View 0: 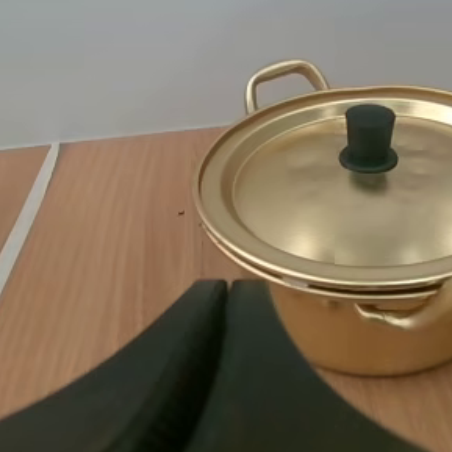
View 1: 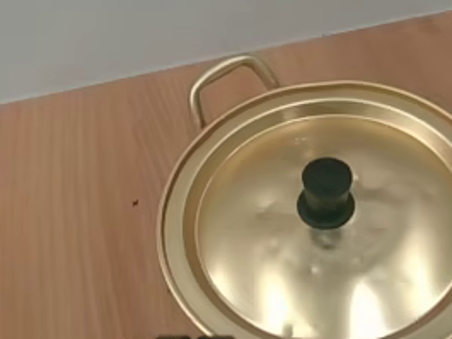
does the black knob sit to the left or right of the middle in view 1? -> right
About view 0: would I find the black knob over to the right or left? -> right
